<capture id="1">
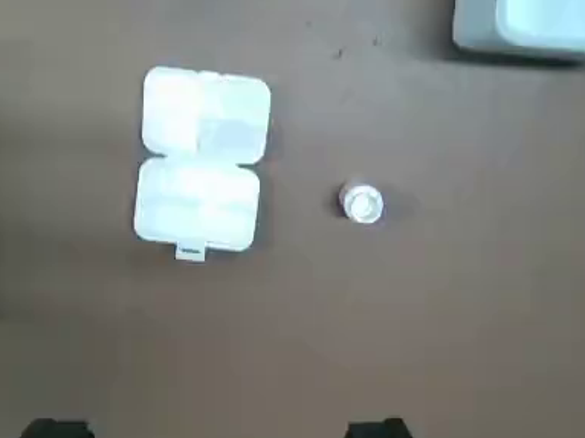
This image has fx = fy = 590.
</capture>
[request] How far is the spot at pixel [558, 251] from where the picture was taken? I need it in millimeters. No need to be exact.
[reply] Roughly 582 millimeters.
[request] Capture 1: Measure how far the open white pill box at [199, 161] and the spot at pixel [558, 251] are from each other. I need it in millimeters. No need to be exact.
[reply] Around 353 millimeters, point to point.
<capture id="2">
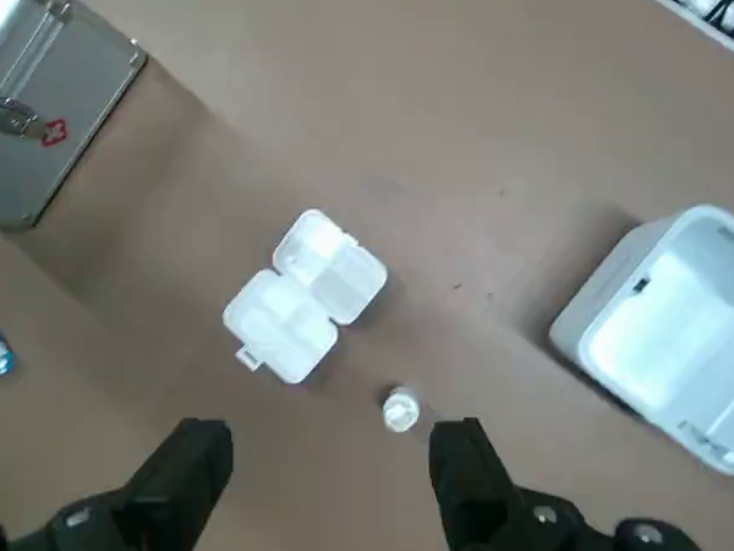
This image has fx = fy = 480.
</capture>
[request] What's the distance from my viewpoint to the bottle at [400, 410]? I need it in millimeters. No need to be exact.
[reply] 436 millimeters or so.
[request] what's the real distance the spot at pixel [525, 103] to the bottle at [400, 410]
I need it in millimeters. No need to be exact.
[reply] 321 millimeters or so.
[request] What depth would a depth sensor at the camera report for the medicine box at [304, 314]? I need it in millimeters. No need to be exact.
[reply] About 486 millimeters.
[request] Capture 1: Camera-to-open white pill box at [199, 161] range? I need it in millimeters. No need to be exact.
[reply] The camera is 531 millimeters from the open white pill box at [199, 161].
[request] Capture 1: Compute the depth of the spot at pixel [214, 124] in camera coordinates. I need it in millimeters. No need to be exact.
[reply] About 521 millimeters.
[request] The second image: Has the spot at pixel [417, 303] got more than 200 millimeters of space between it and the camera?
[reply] Yes
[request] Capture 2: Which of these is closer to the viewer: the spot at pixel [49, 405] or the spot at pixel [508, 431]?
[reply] The spot at pixel [508, 431] is closer to the camera.
